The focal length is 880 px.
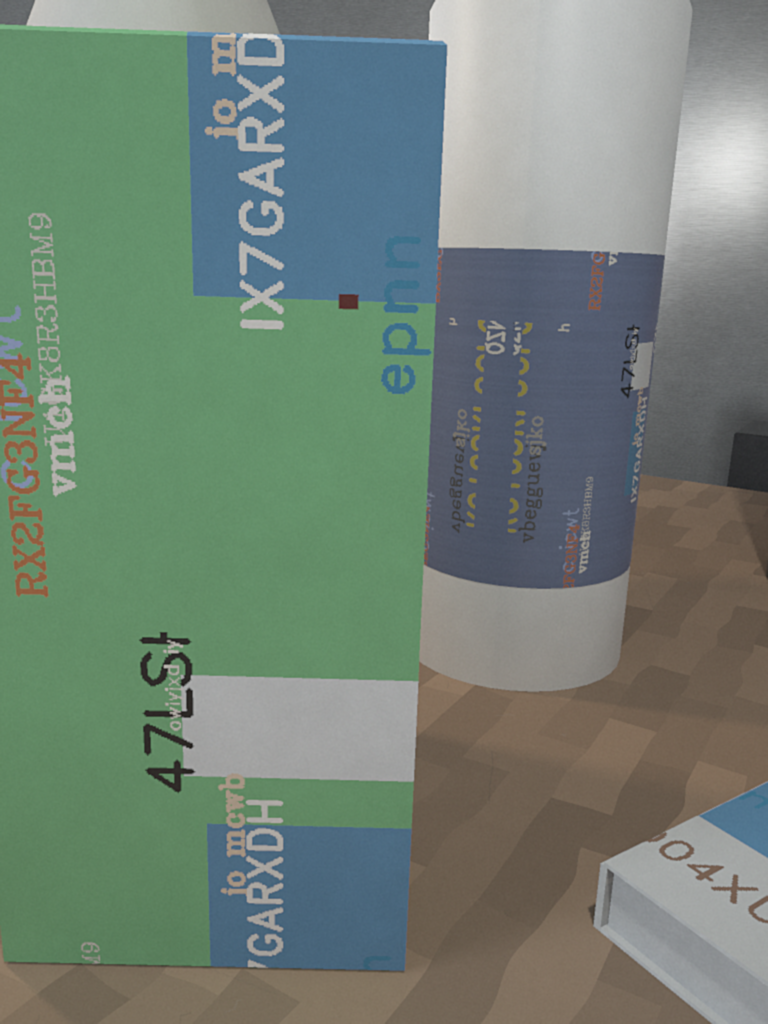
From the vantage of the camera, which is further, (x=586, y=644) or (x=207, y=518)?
(x=586, y=644)

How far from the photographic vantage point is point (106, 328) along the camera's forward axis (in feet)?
0.508

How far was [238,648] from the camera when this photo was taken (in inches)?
6.75

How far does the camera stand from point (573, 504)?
0.306 metres

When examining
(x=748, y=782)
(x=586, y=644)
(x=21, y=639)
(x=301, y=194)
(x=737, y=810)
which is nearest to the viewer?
(x=301, y=194)

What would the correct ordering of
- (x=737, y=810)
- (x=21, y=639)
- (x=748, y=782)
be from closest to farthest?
(x=21, y=639)
(x=737, y=810)
(x=748, y=782)

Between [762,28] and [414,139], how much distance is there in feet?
8.316

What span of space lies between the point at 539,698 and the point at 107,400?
210 mm

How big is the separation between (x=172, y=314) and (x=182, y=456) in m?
0.025

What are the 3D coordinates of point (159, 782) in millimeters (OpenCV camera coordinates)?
(-46, 55, 179)

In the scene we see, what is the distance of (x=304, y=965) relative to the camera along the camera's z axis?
0.192 m

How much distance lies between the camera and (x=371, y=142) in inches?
5.79

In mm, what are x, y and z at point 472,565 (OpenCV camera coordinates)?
(32, 19, 316)

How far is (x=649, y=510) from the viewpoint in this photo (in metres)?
0.577

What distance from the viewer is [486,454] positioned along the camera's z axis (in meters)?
0.304

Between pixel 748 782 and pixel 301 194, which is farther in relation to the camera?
pixel 748 782

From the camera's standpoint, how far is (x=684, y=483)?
65.5 cm

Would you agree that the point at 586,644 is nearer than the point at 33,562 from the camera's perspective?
No

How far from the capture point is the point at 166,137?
14.7 centimetres

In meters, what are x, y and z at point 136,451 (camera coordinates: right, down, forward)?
(-0.045, -0.011, 0.161)

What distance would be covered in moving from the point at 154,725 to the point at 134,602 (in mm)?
26

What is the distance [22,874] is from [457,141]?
0.800 ft

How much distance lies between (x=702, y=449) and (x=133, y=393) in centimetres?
252.5
